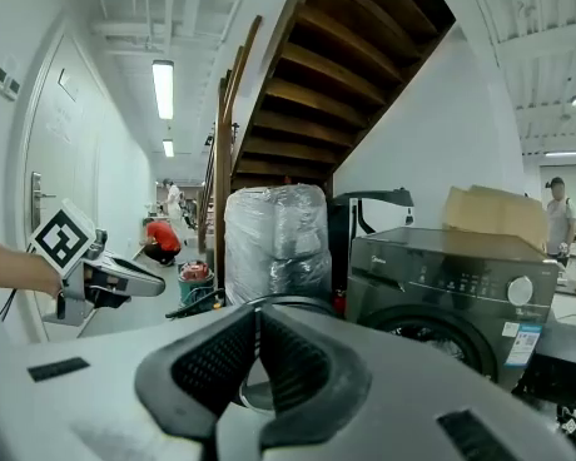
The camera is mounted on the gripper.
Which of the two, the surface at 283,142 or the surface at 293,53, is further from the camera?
The surface at 283,142.
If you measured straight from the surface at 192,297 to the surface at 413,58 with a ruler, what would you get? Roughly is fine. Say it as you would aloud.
Two hundred seventy-four centimetres.
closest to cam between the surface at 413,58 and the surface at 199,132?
The surface at 413,58.
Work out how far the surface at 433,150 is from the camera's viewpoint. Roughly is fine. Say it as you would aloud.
One hundred twenty-eight centimetres.
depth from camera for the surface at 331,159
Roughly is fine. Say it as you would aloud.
Two hundred four centimetres.
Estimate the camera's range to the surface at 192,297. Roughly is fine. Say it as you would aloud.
One hundred thirty-eight centimetres.
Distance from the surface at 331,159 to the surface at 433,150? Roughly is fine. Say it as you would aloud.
One hundred five centimetres.
